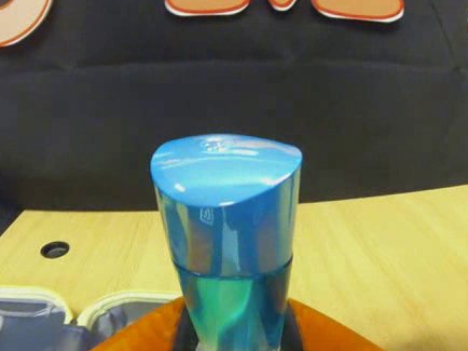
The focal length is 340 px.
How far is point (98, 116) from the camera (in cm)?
56.1
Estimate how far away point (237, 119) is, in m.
0.589
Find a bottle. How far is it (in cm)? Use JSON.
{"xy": [230, 257], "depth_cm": 8.6}
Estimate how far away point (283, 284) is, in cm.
10.1
